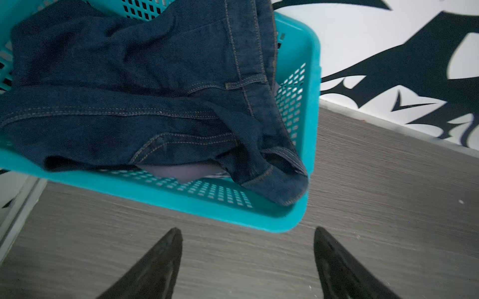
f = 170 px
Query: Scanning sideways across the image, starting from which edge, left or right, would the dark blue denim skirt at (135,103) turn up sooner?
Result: Left
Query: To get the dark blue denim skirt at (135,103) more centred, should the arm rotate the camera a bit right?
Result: No
